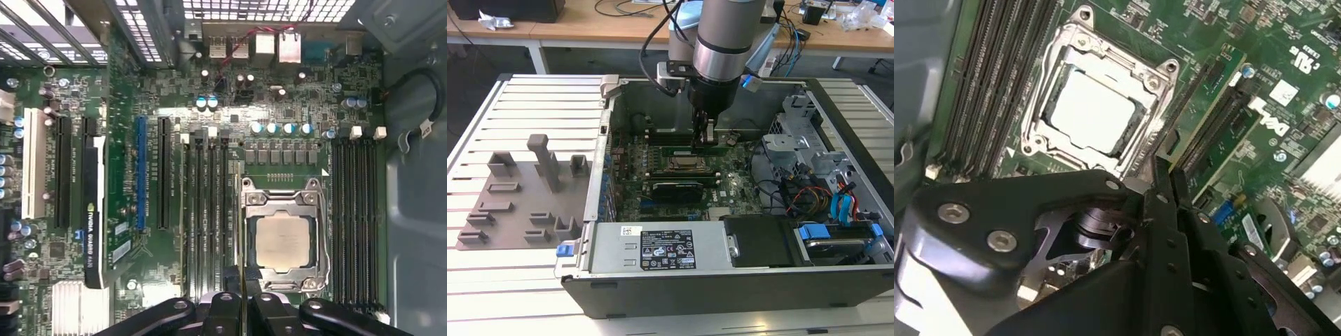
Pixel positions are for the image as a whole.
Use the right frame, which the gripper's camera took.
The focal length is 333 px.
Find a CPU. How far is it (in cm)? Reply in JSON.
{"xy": [1088, 108], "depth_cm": 20.3}
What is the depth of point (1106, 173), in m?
0.125
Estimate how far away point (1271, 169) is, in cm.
22.7
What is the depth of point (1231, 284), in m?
0.090
